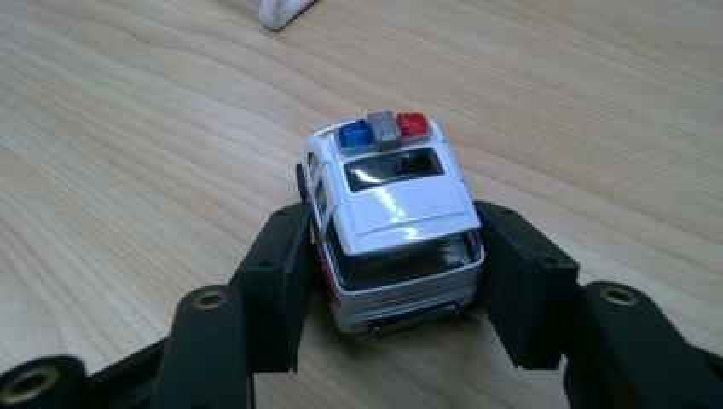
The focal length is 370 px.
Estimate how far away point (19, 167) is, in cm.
13.0
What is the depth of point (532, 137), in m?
0.14
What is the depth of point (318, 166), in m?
0.09
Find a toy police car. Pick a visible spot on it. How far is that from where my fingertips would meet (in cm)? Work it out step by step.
Where the fingertips would meet: at (390, 226), depth ≈ 11.2 cm
Toy police car: at (394, 222), depth ≈ 7.7 cm
Ahead = object depth − fingertip depth = 7.7 − 11.2 = -3.5 cm
Right of the fingertips ≈ -0.2 cm
Down from the fingertips ≈ -0.3 cm
Distance = √(ahead² + right² + down²) = √((-3.5)² + (-0.2)² + (-0.3)²) = 3.5 cm
